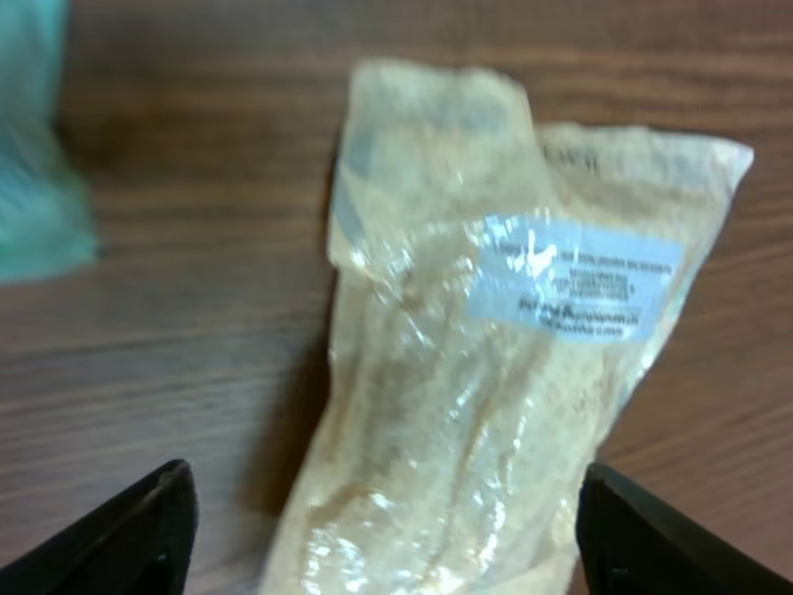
is the packet @ (x=519, y=245) on the gripper's right side
A. No
B. Yes
B

how much further forward from fingertips to the packet @ (x=519, y=245)
A. 10.9 cm
B. 4.7 cm
C. 7.1 cm
C

